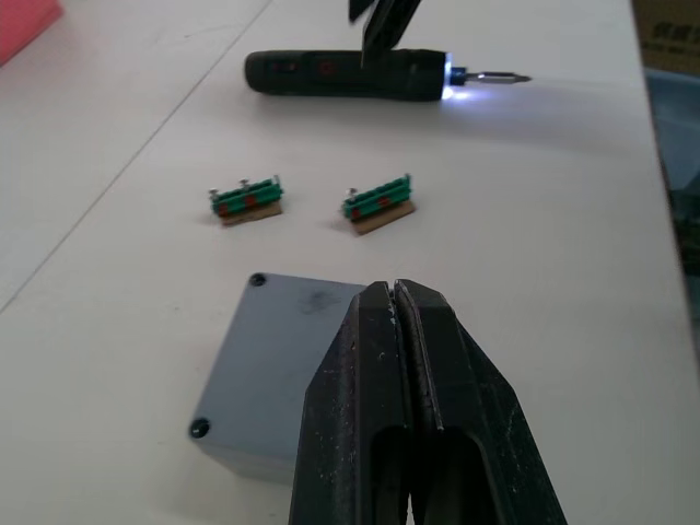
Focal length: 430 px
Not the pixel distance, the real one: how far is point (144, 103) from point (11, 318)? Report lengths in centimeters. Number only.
22

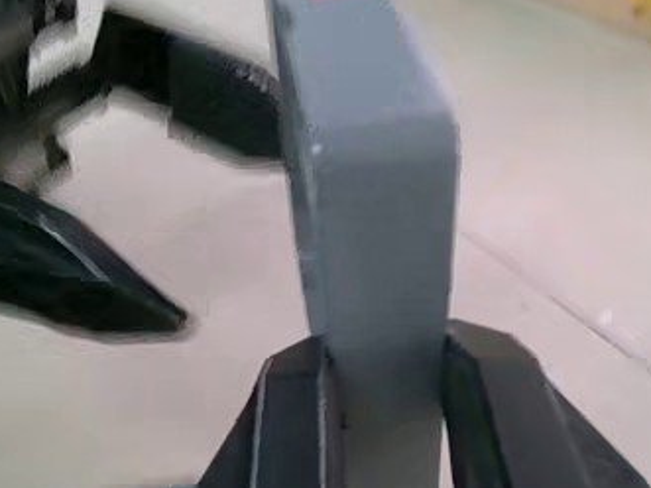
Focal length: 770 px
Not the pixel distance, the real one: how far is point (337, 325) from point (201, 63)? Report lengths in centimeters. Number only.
15

